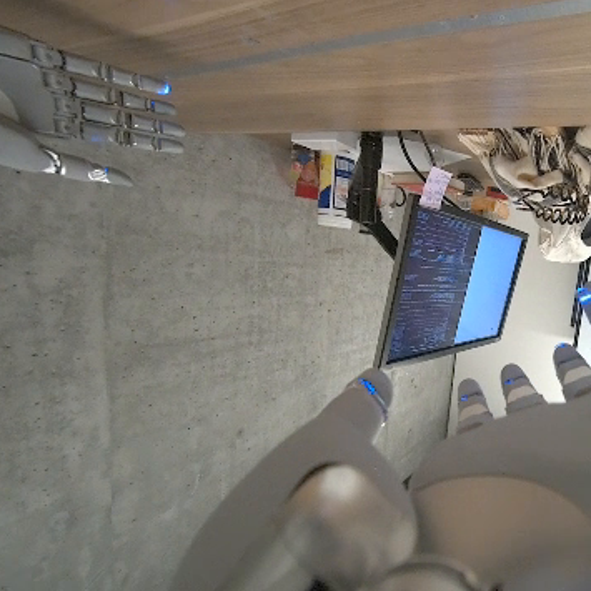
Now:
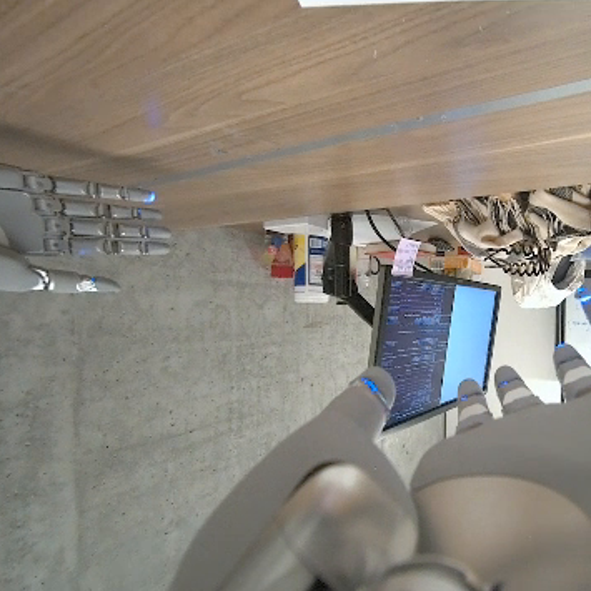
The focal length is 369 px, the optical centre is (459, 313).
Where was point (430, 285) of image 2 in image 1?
[456, 222]
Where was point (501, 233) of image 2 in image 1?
[540, 173]
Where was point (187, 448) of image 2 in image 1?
[209, 354]
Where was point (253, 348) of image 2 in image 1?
[275, 266]
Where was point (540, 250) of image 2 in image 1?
[578, 196]
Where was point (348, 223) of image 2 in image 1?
[378, 145]
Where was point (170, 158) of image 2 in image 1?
[198, 44]
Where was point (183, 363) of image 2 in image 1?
[207, 272]
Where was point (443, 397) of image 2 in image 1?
[457, 338]
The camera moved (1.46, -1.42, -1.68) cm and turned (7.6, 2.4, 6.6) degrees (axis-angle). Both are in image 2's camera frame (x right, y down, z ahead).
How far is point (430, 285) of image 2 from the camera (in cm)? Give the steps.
Same point in image 1: (456, 222)
Lens distortion: small, but non-square pixels can throw off triangulation
Depth: about 94.6 cm
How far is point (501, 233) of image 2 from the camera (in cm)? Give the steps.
Same point in image 1: (540, 173)
Lens distortion: small, but non-square pixels can throw off triangulation
Depth: about 73.6 cm
